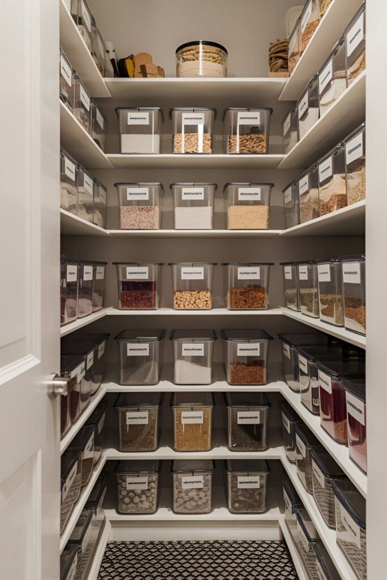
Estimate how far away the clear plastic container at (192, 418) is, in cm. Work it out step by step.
Endpoints: (192, 392), (192, 452)
Real span: about 30.7 cm
Apparent span = 452 - 392 = 60 px
Focal length: about 410 px
Depth = focal length * real span / apparent span = 410 * 30.7 / 60 = 209.8 cm
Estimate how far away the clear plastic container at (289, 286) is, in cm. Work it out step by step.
Endpoints: (288, 262), (293, 310)
Real span: about 24.1 cm
Apparent span = sqrt((293 - 288)^2 + (310 - 262)^2) = 48 px
Depth = focal length * real span / apparent span = 410 * 24.1 / 48 = 205.9 cm
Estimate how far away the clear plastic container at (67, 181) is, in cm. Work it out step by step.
Endpoints: (68, 154), (69, 212)
Real span: about 21.5 cm
Apparent span = sqrt((69 - 68)^2 + (212 - 154)^2) = 58 px
Depth = focal length * real span / apparent span = 410 * 21.5 / 58 = 152.0 cm
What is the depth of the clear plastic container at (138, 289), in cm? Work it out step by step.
Endpoints: (113, 264), (162, 264)
Real span: about 24.8 cm
Apparent span = 162 - 113 = 49 px
Depth = focal length * real span / apparent span = 410 * 24.8 / 49 = 207.5 cm
